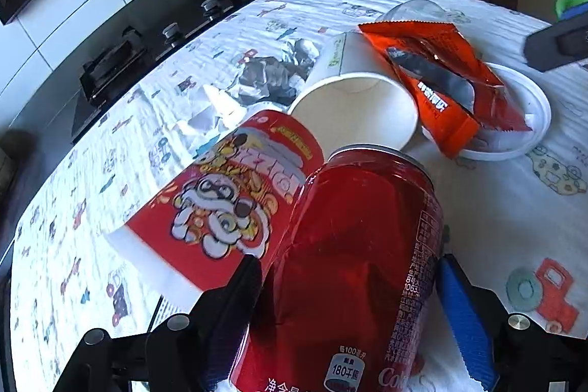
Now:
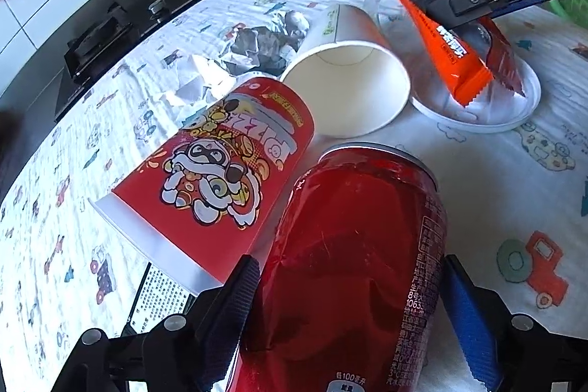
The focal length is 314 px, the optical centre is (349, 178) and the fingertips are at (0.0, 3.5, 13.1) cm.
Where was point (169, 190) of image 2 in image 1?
[179, 225]
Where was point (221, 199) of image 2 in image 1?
[230, 234]
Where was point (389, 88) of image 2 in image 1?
[397, 117]
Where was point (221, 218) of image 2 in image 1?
[231, 253]
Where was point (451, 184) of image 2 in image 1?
[460, 211]
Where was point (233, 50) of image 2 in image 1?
[241, 82]
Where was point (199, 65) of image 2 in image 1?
[210, 94]
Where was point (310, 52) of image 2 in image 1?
[316, 86]
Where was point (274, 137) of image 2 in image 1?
[282, 171]
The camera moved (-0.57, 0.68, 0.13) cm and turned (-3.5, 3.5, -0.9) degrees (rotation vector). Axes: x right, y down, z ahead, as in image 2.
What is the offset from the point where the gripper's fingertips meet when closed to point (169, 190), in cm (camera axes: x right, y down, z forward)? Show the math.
Match in image 1: (179, 225)
Lens distortion: noticeable, but triangulation still works here
Corrected for the turn = (179, 225) rotated by (3.5, -3.5, 0.9) degrees = (154, 204)
Parallax in x = 154 - 169 = -15 px
Pixels from centre = 154 - 349 = -195 px
Depth = (focal length * move right - pixels from centre * move ahead) / parallax = (314 * (-0.57) - (-195) * 0.13) / (-15) = (-178.98 - (-25.35)) / (-15) = -153.63 / (-15) = 10.2 cm
Right of the camera: about -6.6 cm
Down from the camera: about 0.4 cm
Offset = (right, down, depth) - fingertips = (-6.6, 0.4, 10.2) - (0.0, 3.5, 13.1) = (-6.6, -3.1, -2.9) cm
Between the fingers? no
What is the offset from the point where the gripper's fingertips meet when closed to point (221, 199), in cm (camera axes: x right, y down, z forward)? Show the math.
Match in image 1: (230, 234)
Lens distortion: too large to triangulate
Estimated depth: about 12.3 cm
Right of the camera: about -5.3 cm
Down from the camera: about 0.9 cm
Offset = (right, down, depth) - fingertips = (-5.3, 0.9, 12.3) - (0.0, 3.5, 13.1) = (-5.3, -2.6, -0.8) cm
Between the fingers? no
